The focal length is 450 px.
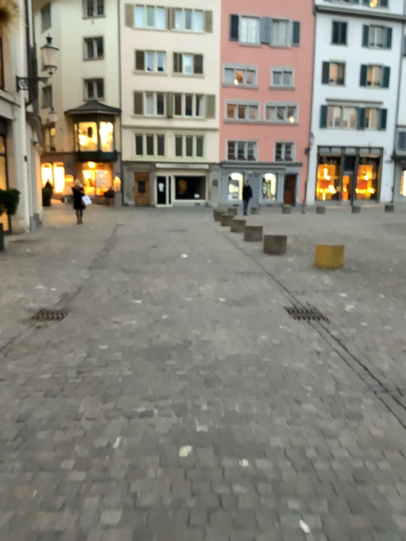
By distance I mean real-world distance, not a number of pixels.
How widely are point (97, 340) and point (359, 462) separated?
2549 mm

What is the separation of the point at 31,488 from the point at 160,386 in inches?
47.5

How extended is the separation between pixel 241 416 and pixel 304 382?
0.76 metres

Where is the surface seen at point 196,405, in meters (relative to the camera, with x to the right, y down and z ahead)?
(-0.03, 0.90, 2.89)

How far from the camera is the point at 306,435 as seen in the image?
8.48ft

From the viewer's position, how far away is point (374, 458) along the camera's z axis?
2.38m

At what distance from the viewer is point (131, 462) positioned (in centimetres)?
226

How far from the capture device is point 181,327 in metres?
4.56

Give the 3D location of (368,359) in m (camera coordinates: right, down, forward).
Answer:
(1.41, 0.80, 3.85)

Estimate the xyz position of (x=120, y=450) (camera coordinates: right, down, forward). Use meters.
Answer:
(-0.42, 0.97, 2.37)

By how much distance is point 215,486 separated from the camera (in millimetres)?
2100

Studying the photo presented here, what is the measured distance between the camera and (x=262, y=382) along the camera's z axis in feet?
10.8

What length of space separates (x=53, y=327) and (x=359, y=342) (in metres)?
2.99

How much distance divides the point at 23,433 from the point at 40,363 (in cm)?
110

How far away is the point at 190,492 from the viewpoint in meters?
2.05

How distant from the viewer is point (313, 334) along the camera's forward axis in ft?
14.9

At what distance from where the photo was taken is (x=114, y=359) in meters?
3.67
